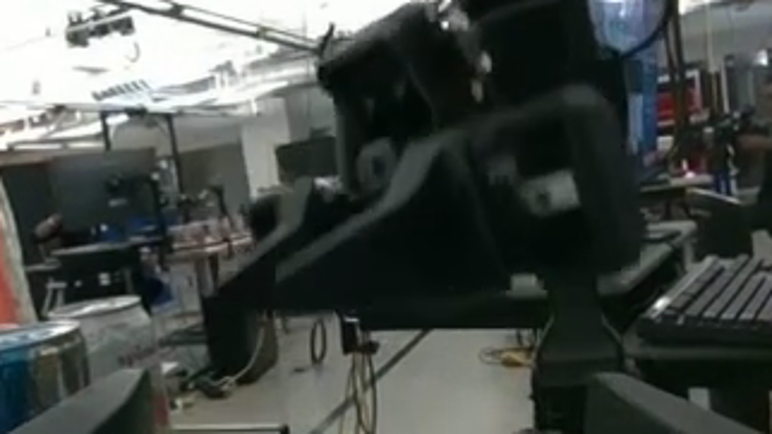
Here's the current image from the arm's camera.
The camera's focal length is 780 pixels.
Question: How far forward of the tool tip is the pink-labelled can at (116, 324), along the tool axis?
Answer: 305 millimeters

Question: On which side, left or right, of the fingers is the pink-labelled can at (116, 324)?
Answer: left

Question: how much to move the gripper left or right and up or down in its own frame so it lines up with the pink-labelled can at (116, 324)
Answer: 116 millimeters to the left, 125 millimeters down

